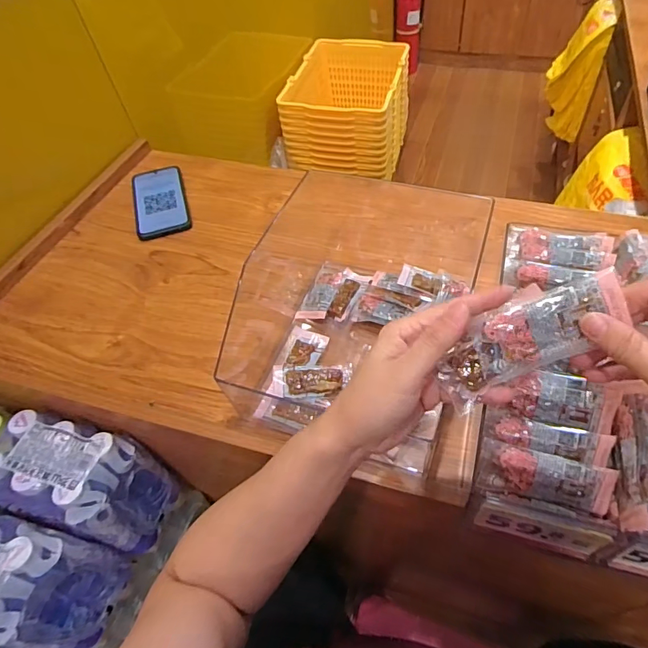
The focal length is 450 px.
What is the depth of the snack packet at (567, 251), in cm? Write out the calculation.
Edge pixels: (507, 243), (614, 254)
True span ≈ 9.6 cm
Span in pixels = √((614 − 507)² + (254 − 243)²) = 108 px
Depth = focal length × true span ÷ span in pixels = 450 × 9.6 ÷ 108 = 40.0 cm
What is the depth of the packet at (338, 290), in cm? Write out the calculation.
Edge pixels: (295, 319), (372, 277)
True span ≈ 11.3 cm
Span in pixels = √((372 − 295)² + (319 − 277)²) = 88 px
Depth = focal length × true span ÷ span in pixels = 450 × 11.3 ÷ 88 = 57.8 cm
